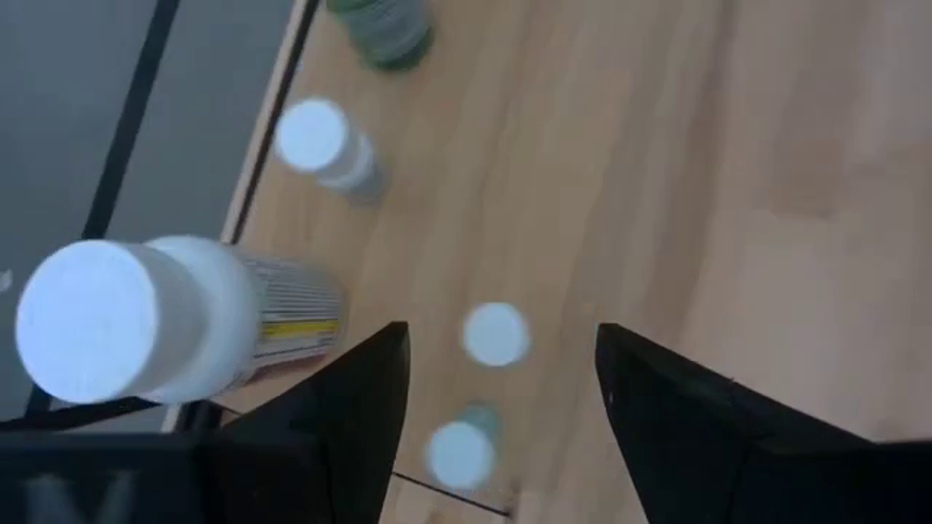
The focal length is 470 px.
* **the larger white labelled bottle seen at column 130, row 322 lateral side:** left
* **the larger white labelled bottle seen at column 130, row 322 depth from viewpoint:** 14.3 cm
